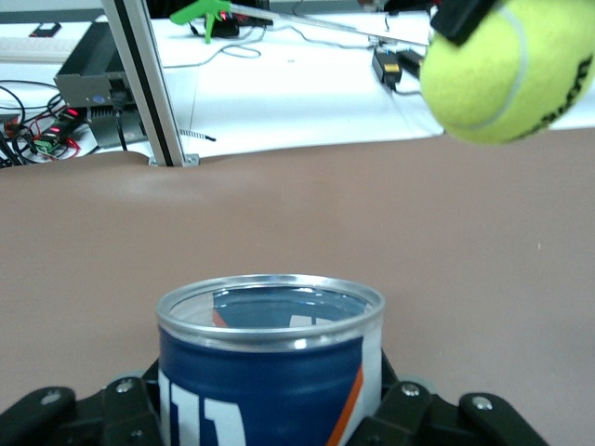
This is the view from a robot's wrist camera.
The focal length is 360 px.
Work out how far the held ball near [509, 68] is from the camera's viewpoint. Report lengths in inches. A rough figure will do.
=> about 5 inches
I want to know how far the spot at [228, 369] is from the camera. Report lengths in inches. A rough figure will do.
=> about 4 inches
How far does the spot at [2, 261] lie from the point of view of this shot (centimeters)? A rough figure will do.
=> about 45 centimeters
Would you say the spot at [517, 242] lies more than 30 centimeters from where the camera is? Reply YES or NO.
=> YES
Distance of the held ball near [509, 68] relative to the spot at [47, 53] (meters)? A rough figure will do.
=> about 1.07 meters
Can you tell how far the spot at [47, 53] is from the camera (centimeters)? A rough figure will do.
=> about 86 centimeters
